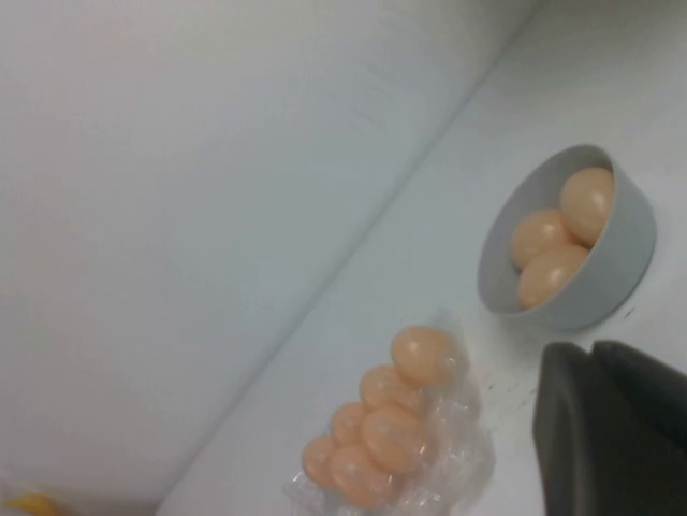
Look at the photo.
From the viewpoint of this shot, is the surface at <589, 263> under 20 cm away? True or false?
false

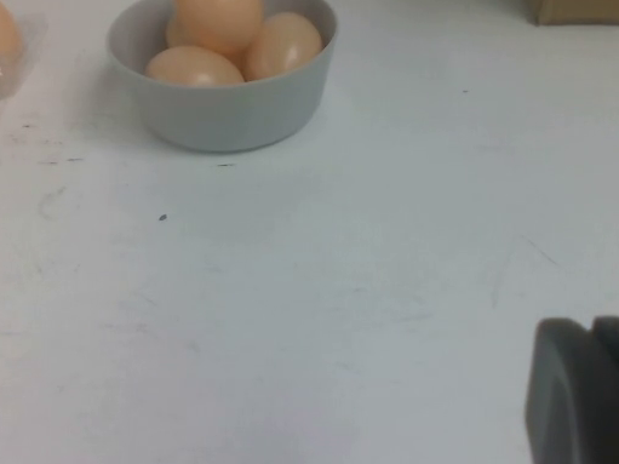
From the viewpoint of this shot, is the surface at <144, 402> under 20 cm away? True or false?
false

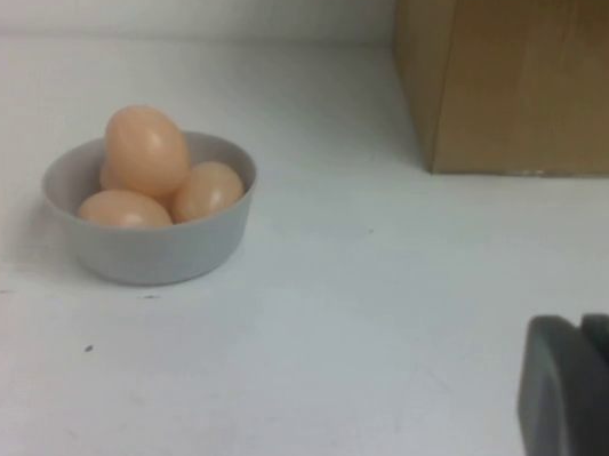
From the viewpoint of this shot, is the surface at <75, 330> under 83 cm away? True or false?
true

